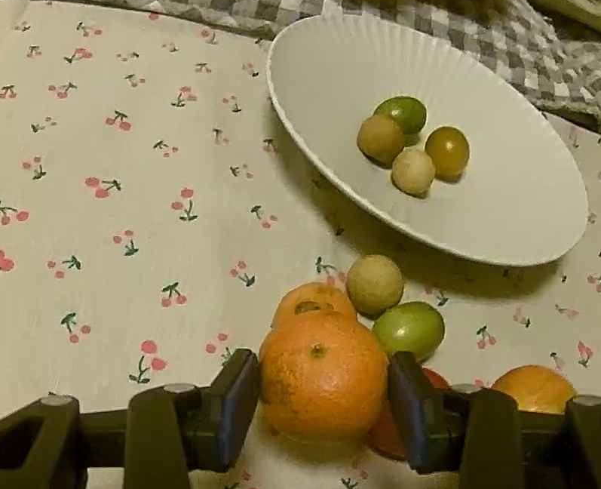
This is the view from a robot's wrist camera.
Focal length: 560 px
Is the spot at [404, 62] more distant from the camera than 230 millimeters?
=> Yes.
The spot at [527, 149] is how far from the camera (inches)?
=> Roughly 13.7 inches.
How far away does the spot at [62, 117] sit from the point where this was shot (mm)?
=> Roughly 266 millimeters.
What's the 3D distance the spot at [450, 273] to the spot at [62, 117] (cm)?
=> Roughly 21.8 centimeters.
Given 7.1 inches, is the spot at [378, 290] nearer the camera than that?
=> No.
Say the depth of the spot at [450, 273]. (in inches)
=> Roughly 11.3 inches.
